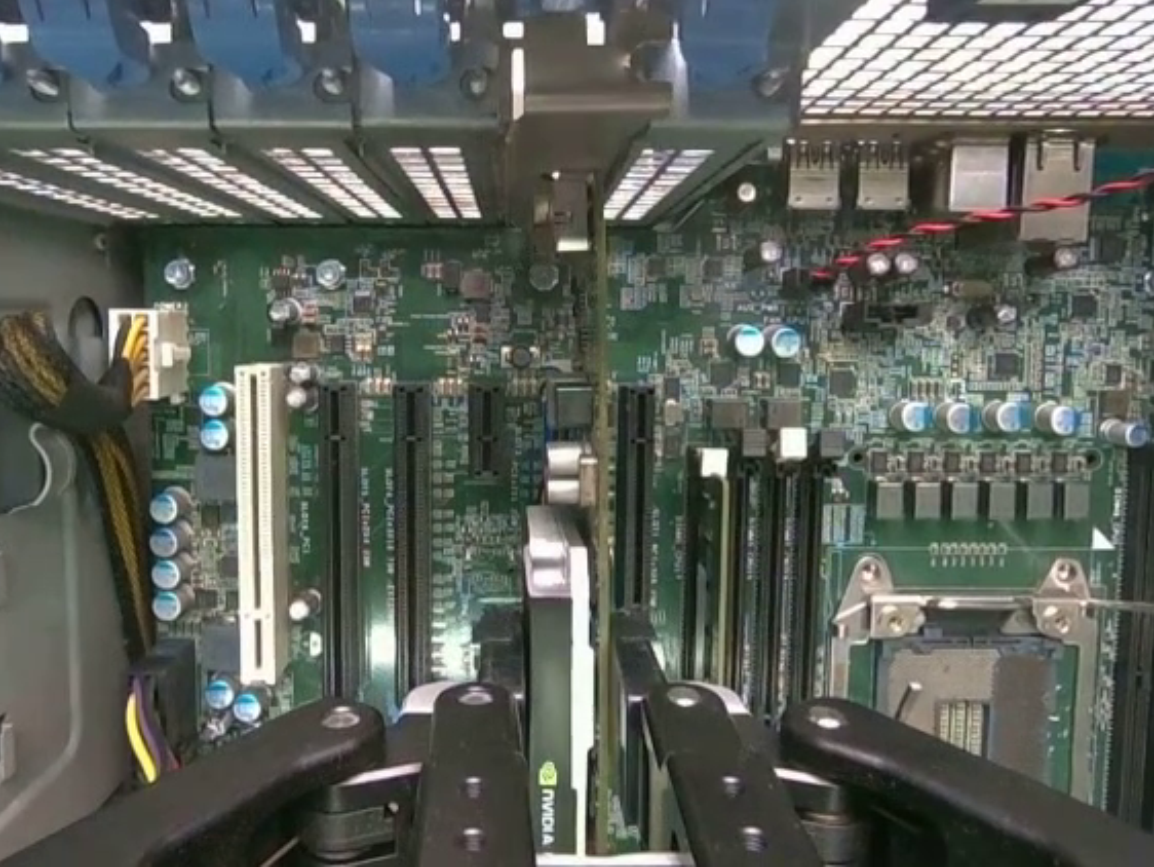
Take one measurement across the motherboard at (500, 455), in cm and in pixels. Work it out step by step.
Actual span ≈ 27.6 cm
Endpoints: (152, 433), (1126, 495)
Span in pixels = √((1126 − 152)² + (495 − 433)²) = 976 px
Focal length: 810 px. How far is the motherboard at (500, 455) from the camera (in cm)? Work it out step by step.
Depth = focal length × actual span / span in pixels = 810 × 27.6 / 976 = 22.9 cm
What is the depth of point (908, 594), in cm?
22.7
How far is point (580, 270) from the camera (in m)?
0.223
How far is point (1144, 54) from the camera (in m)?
0.142
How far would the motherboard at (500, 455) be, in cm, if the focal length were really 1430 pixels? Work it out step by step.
Depth = focal length × actual span / span in pixels = 1430 × 27.6 / 976 = 40.4 cm
